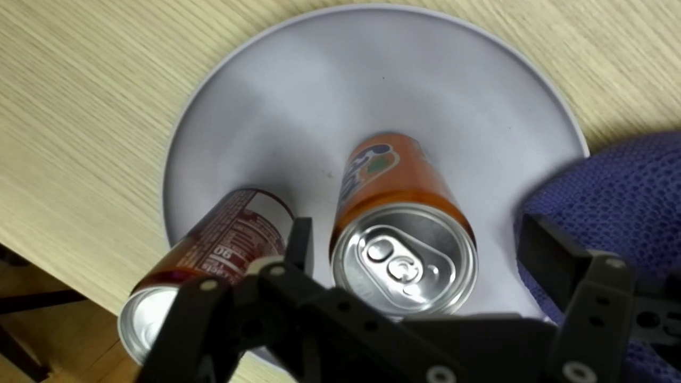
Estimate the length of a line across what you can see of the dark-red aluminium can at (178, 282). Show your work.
True size ≈ 10.9 cm
Edges: (117, 329), (283, 203)
Size in the image = √((283 − 117)² + (329 − 203)²) = 208 px
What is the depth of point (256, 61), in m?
0.215
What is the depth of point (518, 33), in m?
0.208
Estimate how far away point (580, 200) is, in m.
0.219
